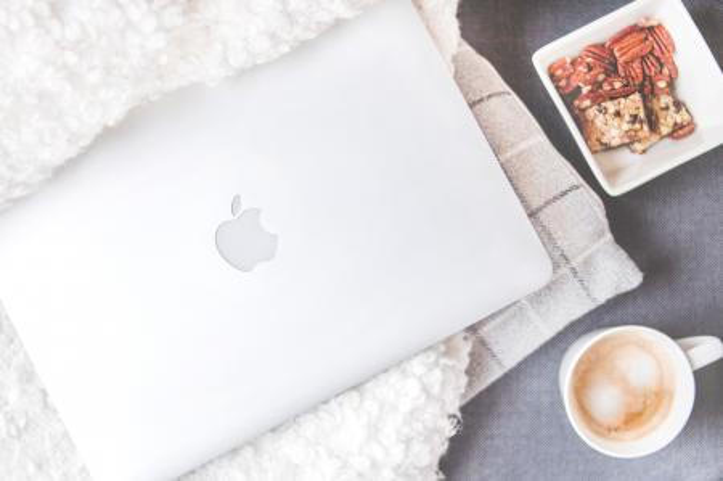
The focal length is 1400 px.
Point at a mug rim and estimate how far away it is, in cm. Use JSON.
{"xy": [678, 386], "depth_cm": 92.0}
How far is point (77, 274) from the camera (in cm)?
83.0
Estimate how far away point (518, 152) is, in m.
0.918
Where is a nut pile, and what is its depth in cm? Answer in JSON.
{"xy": [625, 89], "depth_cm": 92.9}
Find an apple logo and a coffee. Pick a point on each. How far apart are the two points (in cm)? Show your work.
Apple logo: at (245, 238), depth ≈ 82.3 cm
Coffee: at (622, 386), depth ≈ 94.8 cm
Difference across the image ≈ 26.5 cm
Depth difference = 94.8 - 82.3 = 12.5 cm
Distance = √(difference across the image² + depth difference²) = √(26.5² + 12.5²) = 29.3 cm
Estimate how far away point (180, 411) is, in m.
0.840
